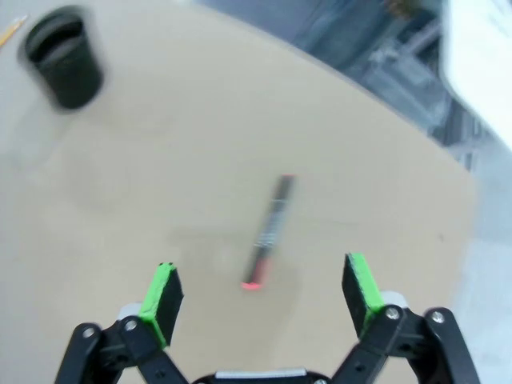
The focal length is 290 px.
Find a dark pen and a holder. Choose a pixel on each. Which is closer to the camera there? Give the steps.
Dark pen: at (270, 231), depth: about 31.5 cm
Holder: at (65, 58), depth: about 20.9 cm
Depths: 20.9 < 31.5
Closer to the camera: holder
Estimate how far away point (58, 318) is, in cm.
24.8
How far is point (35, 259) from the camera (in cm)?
25.3
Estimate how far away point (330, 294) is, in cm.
31.8
